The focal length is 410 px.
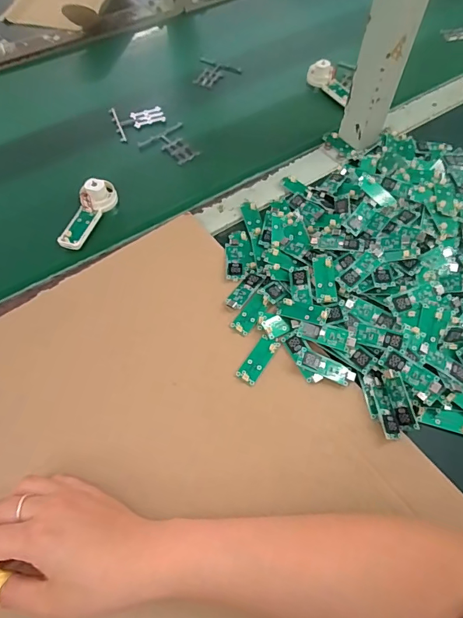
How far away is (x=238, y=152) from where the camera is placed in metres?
0.531

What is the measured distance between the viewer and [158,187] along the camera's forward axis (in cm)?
50.0

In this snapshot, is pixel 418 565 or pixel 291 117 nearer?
pixel 418 565

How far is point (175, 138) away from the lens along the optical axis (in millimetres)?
536

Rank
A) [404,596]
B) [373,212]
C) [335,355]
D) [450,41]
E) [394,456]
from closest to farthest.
[404,596] < [394,456] < [335,355] < [373,212] < [450,41]

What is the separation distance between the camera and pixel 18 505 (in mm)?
280

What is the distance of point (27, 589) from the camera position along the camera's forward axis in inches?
10.31

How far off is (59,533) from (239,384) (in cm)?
17.0

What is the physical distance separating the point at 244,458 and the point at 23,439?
7.26 inches

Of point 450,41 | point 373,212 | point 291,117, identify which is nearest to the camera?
point 373,212

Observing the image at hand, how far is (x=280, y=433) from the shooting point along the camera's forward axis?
0.346m

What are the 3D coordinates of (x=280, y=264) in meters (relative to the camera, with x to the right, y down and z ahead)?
(0.049, -0.045, 0.410)

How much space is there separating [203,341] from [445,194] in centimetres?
30.1

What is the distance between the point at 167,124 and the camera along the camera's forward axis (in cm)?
55.4

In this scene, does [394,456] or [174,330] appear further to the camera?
[174,330]

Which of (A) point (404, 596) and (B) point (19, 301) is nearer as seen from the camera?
(A) point (404, 596)

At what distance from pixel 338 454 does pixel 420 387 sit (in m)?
0.090

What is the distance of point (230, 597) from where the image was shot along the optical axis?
25.6 centimetres

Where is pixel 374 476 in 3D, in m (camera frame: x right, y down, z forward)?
(0.114, 0.134, 0.330)

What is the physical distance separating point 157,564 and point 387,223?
0.362 meters

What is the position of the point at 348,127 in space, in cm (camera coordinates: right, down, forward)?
(14.7, -22.7, 50.6)

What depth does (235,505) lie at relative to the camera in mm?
321

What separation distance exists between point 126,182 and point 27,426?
11.71 inches
